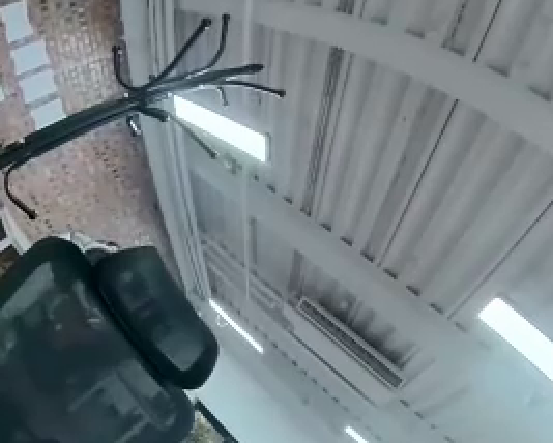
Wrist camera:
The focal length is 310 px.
Depth of the point at column 282, row 214 from the viewer (meters)? Roughly is fine.
=> The point at column 282, row 214 sits about 2.9 m away.
Verify: the point at column 438, row 402 has smaller depth from the camera than the point at column 502, row 402. Return a boolean.
=> false
Checking: how far is the point at column 50, row 388 from my camera right now (meters)? Roughly is fine.
=> It's roughly 0.4 m from the lens.
Would you say the point at column 56, row 367 or the point at column 483, row 197 is farther from the camera?
=> My answer is the point at column 483, row 197.
What depth does the camera see the point at column 204, row 286 at (meters)? Roughly is fine.
=> It's about 4.2 m away.
Please determine how far apart the point at column 50, row 388 and the point at column 204, row 286 are. I need it in meters. Roughly is fine.
=> Around 3.8 m, point to point.
